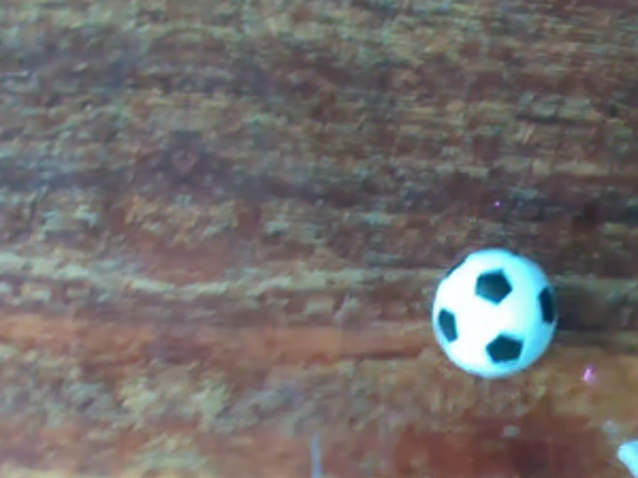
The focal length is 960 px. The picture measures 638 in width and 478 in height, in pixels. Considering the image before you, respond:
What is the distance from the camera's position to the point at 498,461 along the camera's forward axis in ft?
0.967

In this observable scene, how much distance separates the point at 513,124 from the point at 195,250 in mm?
105

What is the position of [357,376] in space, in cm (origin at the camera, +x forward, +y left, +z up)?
(29.8, -1.2, -4.3)

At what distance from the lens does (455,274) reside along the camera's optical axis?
278 millimetres

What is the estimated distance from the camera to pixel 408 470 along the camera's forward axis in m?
0.298

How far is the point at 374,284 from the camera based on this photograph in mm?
297

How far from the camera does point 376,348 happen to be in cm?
29.8

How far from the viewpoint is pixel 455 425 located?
11.65 inches

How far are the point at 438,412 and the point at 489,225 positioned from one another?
0.060 metres

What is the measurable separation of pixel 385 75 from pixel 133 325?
0.109 meters

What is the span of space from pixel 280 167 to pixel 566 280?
9.5 cm

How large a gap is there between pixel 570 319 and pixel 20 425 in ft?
0.565

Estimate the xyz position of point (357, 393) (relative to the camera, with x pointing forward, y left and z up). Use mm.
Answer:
(299, -12, -48)

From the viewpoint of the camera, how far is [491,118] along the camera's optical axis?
291 millimetres

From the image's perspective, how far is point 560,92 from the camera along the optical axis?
0.289 metres

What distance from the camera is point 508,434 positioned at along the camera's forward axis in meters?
0.294

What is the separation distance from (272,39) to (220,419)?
0.117 m

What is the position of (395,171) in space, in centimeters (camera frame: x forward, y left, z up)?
(29.5, -2.3, 2.1)
